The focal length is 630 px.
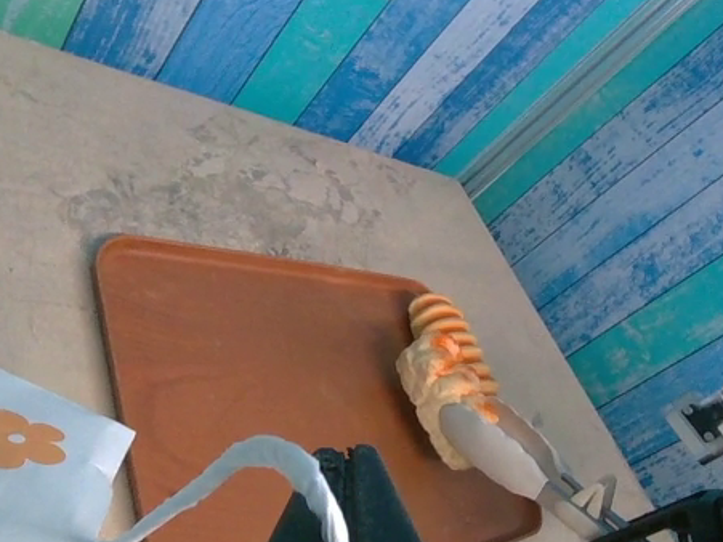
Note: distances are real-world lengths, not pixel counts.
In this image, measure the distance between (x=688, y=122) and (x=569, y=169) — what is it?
164mm

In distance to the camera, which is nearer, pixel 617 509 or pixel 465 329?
pixel 465 329

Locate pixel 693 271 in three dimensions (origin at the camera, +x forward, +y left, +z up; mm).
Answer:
(795, -416, -1)

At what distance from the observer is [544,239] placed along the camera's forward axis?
0.94m

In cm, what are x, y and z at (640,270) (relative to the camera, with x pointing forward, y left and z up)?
(84.0, -36.9, 0.1)

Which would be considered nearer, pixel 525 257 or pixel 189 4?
pixel 189 4

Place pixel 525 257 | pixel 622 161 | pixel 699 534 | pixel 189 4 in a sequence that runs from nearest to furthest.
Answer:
pixel 699 534 → pixel 189 4 → pixel 622 161 → pixel 525 257

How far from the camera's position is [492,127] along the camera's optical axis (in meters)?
0.94

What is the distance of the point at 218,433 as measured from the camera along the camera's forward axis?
40.1 cm

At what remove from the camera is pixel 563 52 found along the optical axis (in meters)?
0.86

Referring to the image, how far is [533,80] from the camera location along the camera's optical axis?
2.914 ft

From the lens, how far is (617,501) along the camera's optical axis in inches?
27.46

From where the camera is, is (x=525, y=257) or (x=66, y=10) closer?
(x=66, y=10)

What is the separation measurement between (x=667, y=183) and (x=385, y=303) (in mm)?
454

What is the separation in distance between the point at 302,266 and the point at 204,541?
0.26 meters

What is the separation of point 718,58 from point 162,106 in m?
0.69

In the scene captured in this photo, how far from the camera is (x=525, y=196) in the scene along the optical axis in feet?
3.17

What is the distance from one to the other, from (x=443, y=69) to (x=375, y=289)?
0.33m

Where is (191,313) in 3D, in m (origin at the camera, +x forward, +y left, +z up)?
(0.447, 0.122, -0.031)

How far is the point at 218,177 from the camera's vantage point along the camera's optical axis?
0.57 meters

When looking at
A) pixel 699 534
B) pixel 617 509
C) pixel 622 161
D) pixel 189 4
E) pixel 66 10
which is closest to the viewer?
pixel 699 534

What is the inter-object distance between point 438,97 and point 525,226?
254 millimetres

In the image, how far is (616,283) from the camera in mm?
860
